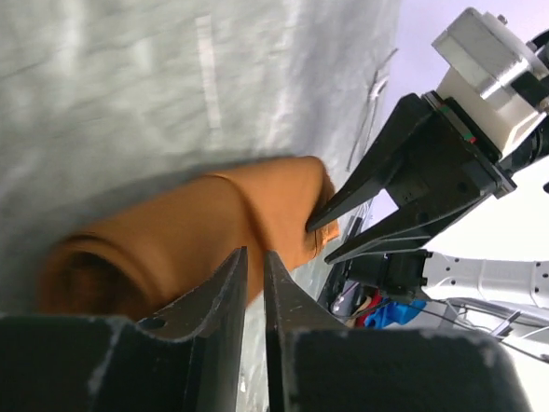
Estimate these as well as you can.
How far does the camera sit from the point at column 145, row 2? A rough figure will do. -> 0.12 metres
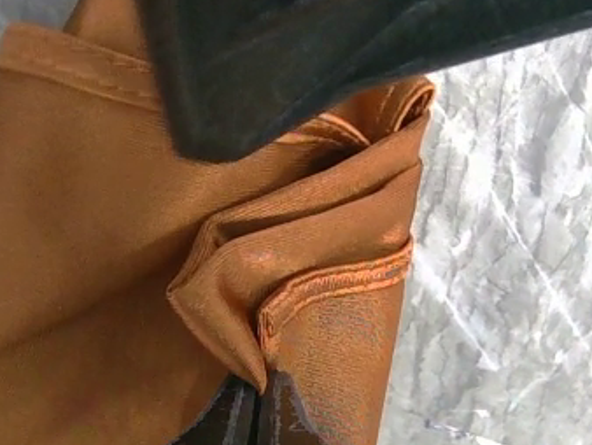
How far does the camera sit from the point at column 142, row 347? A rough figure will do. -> 0.14 metres
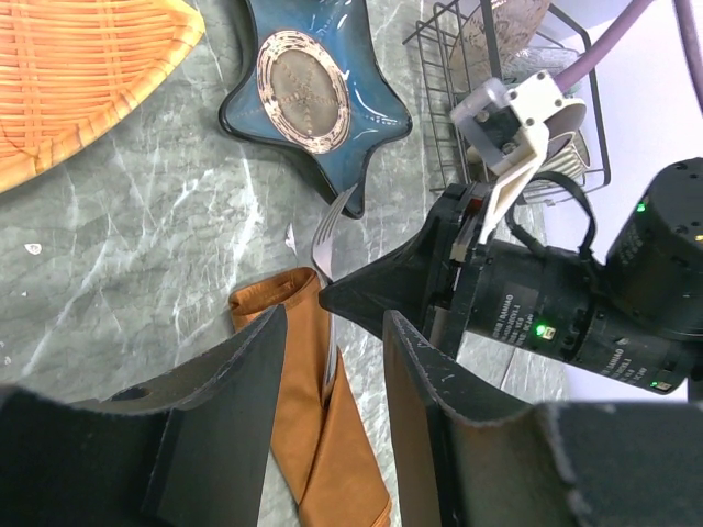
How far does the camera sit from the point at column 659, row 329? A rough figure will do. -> 0.19 metres
